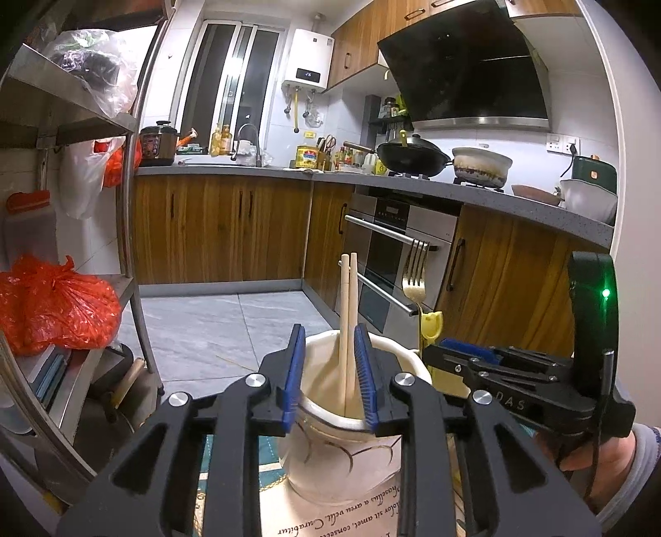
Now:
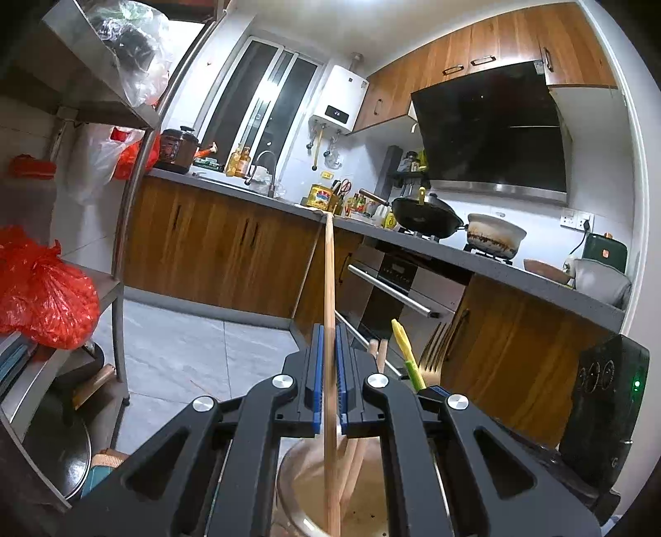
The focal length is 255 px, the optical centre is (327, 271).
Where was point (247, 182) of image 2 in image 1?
[233, 158]
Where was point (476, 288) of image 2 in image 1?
[467, 217]
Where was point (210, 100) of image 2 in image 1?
[180, 89]
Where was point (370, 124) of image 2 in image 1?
[343, 78]
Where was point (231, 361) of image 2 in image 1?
[251, 329]
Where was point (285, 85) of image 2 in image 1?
[251, 58]
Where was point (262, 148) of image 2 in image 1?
[241, 123]
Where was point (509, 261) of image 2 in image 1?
[500, 189]
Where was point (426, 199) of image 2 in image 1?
[409, 141]
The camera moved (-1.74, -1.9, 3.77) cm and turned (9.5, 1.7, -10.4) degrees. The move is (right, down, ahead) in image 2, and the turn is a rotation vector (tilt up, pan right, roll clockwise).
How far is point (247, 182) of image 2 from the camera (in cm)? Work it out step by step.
In image 1: (233, 158)
Lens distortion: too large to triangulate
Depth by eye ≈ 159.2 cm
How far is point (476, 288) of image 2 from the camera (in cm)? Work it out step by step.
In image 1: (467, 217)
Lens distortion: too large to triangulate
Depth by eye ≈ 56.7 cm
